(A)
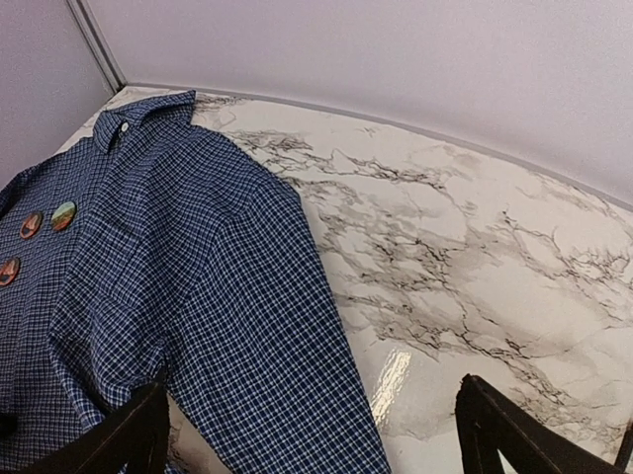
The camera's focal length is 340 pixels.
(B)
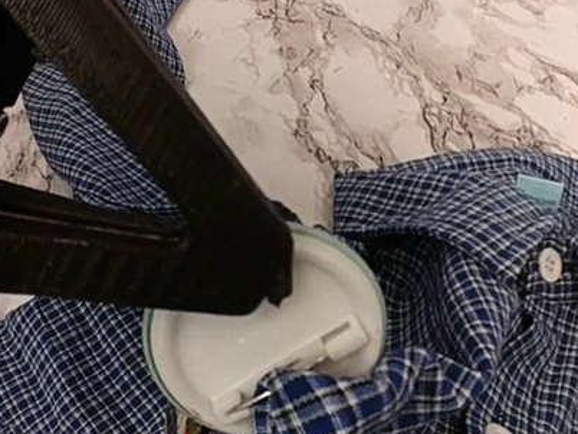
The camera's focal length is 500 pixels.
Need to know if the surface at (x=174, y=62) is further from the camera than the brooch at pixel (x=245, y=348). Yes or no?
Yes.

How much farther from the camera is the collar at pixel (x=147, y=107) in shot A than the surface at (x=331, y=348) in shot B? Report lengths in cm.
30.0

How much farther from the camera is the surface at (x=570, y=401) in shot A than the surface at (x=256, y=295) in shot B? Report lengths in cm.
10.4

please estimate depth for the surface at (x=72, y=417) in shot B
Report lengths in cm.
16.8

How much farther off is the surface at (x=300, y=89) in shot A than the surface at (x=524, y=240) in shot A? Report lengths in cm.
16.5

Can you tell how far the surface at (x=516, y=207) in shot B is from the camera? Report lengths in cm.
16.0

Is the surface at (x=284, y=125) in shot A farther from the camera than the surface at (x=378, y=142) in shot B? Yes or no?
Yes.

